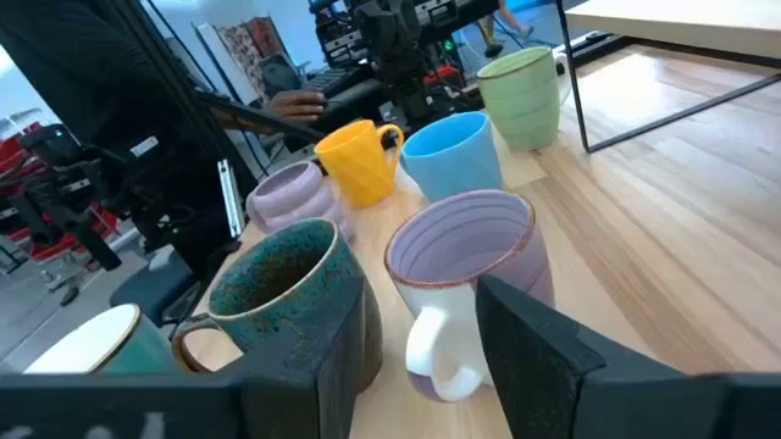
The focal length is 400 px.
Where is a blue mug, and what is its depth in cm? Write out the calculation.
Location: (448, 153)
Edge pixels: (403, 166), (493, 148)
Size in pixels = √((493 - 403)² + (166 - 148)²) = 92 px
Physical size ≈ 8.5 cm
Depth = focal length × physical size / size in pixels = 400 × 8.5 / 92 = 37.0 cm
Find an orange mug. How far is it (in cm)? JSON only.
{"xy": [350, 153], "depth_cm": 51.4}
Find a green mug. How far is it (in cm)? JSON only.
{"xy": [525, 92], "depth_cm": 44.3}
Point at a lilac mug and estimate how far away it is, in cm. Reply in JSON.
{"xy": [472, 237], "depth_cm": 25.5}
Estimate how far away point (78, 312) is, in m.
2.801
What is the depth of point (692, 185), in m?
0.317
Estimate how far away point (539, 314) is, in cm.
8.0
